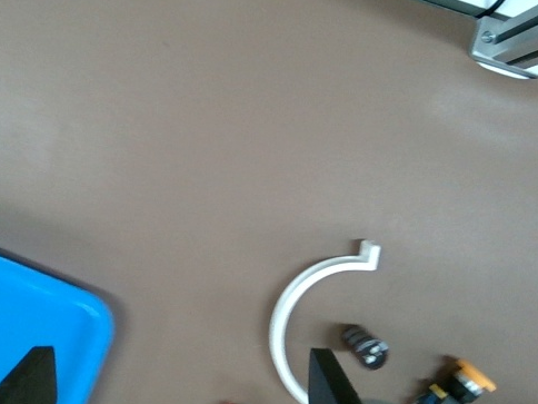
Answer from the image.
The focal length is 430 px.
The left/right displacement of the white curved strip relative to the tool tip is 16.7 centimetres right.
The white curved strip appears at a camera distance of 42.1 centimetres.
